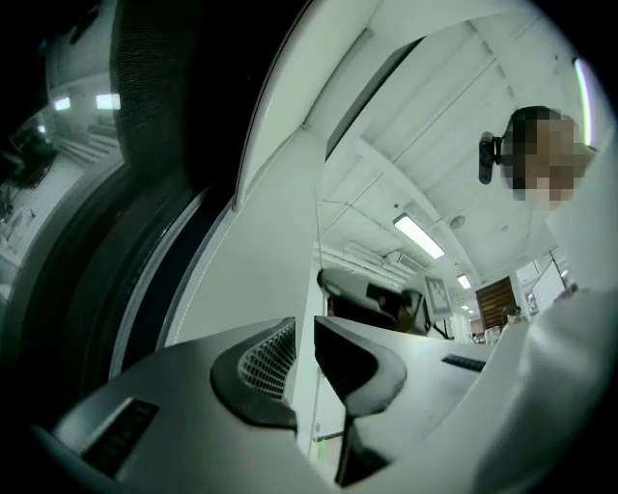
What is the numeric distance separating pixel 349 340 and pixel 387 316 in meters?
0.120

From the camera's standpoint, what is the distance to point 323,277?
0.181 metres

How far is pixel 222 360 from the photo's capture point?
50 millimetres

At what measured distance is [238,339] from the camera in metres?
0.068

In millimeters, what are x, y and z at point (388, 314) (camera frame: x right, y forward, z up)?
(96, 155, -80)

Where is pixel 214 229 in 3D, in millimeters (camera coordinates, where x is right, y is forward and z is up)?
(-206, 285, 42)

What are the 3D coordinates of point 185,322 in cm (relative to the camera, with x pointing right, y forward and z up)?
(-21.0, 18.7, -12.7)

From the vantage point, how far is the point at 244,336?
0.237ft

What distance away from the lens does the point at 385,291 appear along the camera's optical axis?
16.4 centimetres

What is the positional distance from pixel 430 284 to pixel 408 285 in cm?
3.1

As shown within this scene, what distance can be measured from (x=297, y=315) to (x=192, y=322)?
0.198 metres

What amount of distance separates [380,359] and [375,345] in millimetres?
10

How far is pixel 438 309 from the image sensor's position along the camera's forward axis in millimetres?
143

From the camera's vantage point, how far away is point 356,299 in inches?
6.35

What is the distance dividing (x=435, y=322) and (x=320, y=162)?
0.811 m

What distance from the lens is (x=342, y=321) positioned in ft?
0.300

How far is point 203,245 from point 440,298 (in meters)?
0.414

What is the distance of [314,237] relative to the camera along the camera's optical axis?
419 millimetres
